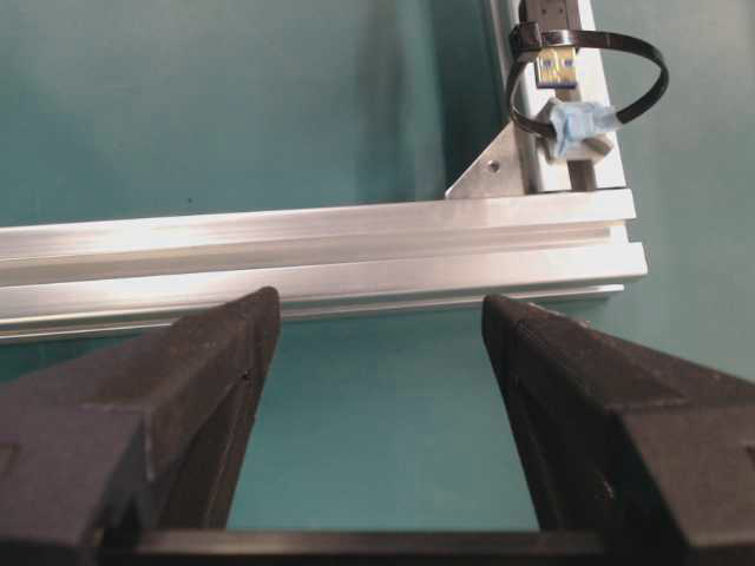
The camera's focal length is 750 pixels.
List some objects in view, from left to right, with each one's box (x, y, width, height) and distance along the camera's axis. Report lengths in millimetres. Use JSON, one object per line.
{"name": "silver aluminum extrusion bar", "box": [0, 190, 646, 151], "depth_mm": 232}
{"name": "silver aluminum extrusion bar", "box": [488, 0, 138, 192], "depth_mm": 243}
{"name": "USB connector", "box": [536, 47, 41, 43], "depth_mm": 196}
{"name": "light blue tape", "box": [549, 100, 73, 58], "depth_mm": 242}

